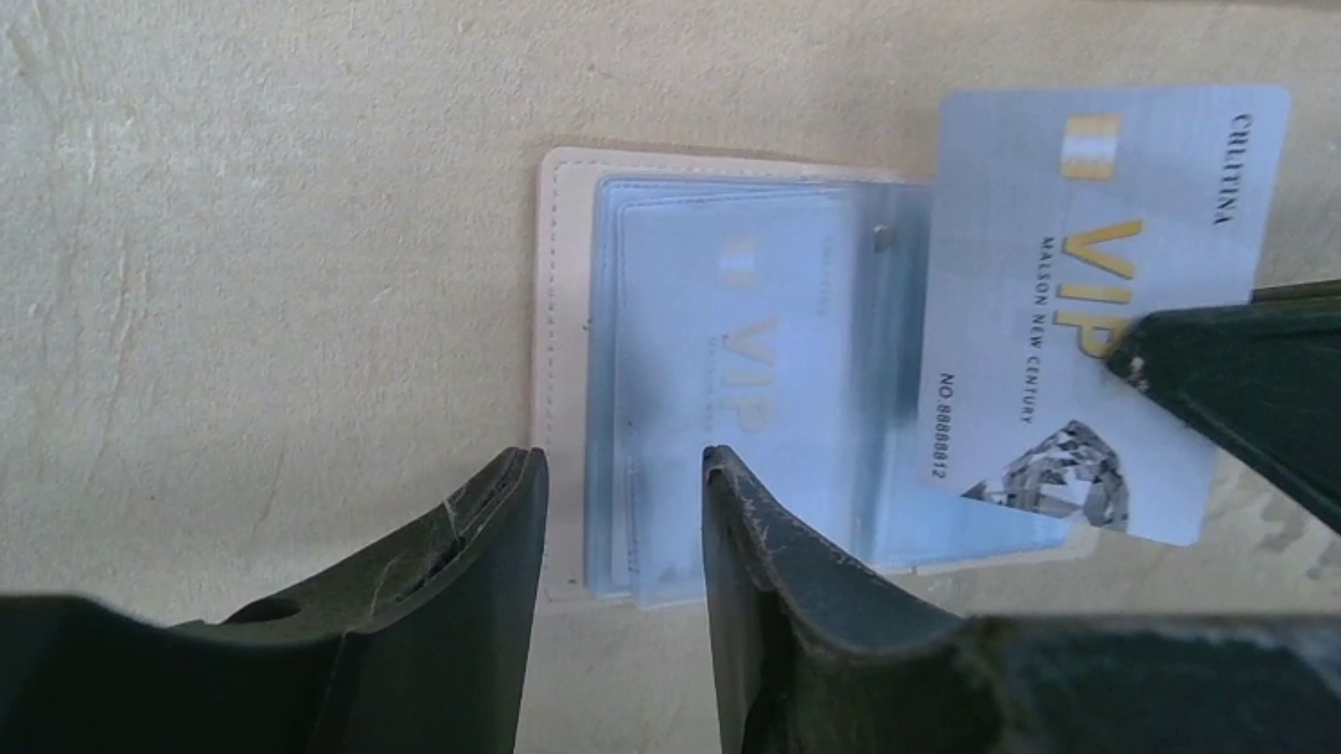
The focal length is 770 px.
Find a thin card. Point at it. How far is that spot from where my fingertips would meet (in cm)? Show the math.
Where the fingertips would meet: at (621, 465), depth ~ 14.8 cm
Thin card: at (1106, 184), depth ~ 13.6 cm
Forward = object depth - fingertip depth = 13.6 - 14.8 = -1.2 cm
Right of the fingertips ~ 8.7 cm
Down from the fingertips ~ -5.2 cm
Straight-line distance = sqrt(forward**2 + right**2 + down**2) = sqrt((-1.2)**2 + 8.7**2 + (-5.2)**2) = 10.2 cm
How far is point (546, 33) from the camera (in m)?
0.156
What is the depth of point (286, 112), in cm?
14.7
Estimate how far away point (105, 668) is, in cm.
3.5
